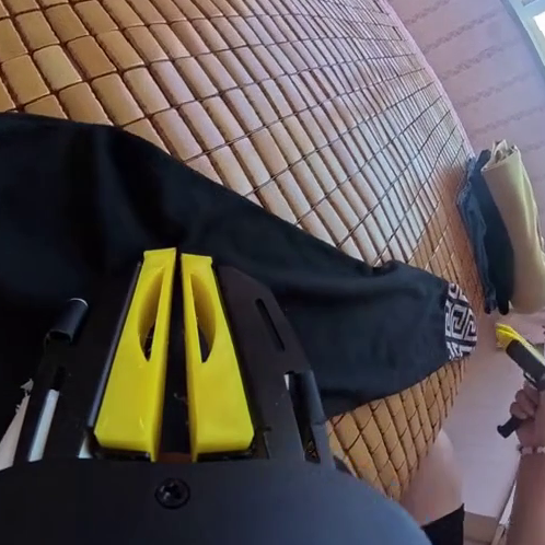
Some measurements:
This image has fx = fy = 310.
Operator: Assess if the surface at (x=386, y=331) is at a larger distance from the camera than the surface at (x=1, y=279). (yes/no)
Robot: Yes
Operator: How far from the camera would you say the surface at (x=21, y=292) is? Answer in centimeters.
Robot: 10.7 cm
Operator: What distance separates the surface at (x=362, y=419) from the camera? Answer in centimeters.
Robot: 26.5 cm
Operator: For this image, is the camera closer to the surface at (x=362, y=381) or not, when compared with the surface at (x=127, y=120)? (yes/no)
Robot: No
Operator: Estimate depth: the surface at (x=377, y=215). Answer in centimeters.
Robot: 31.5 cm
